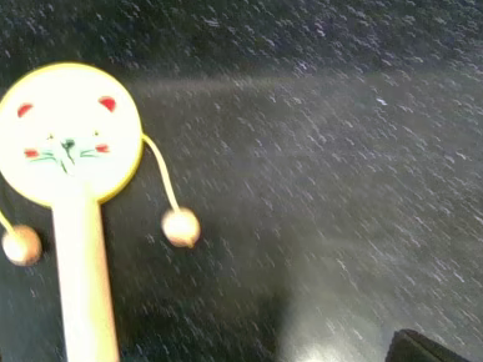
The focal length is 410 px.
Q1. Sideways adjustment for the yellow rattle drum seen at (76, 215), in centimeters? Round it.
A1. Left by 4 centimeters

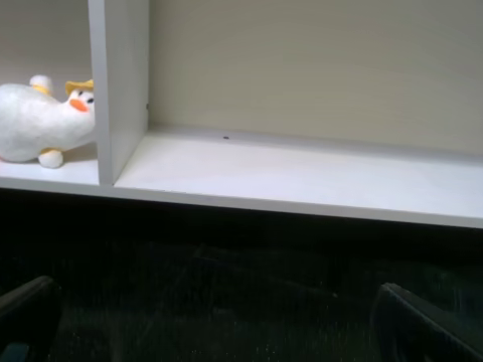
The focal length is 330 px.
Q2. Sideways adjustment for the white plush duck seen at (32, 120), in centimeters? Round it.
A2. Left by 17 centimeters

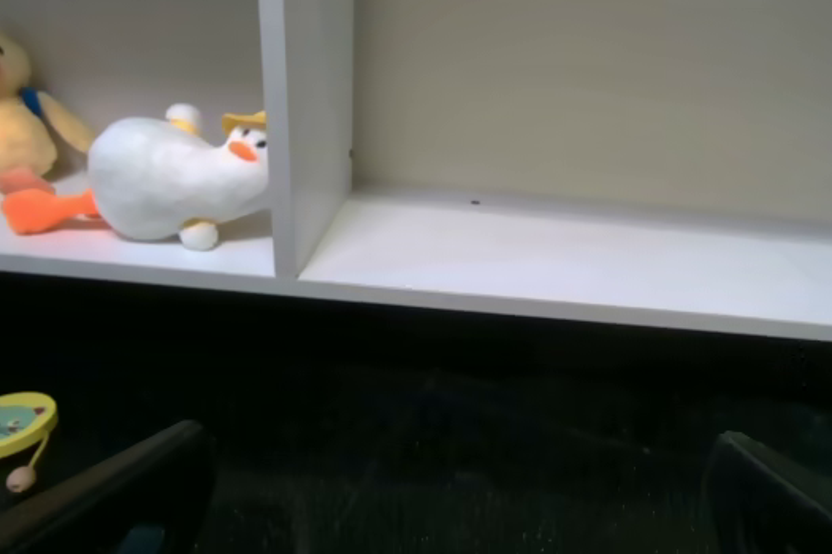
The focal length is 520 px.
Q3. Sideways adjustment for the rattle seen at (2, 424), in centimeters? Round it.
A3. Left by 25 centimeters

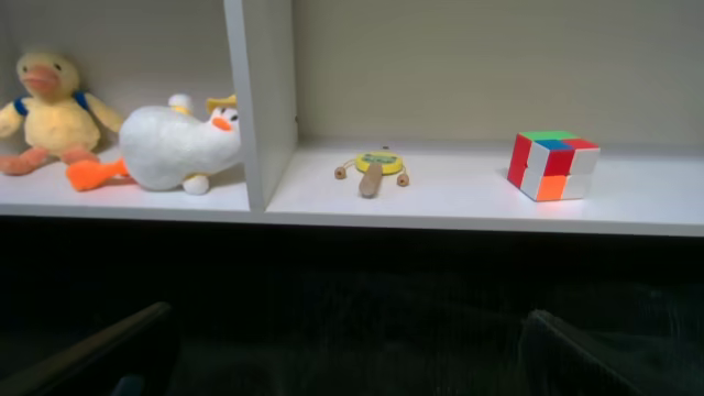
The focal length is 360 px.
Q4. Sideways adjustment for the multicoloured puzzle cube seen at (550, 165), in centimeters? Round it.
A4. Right by 17 centimeters

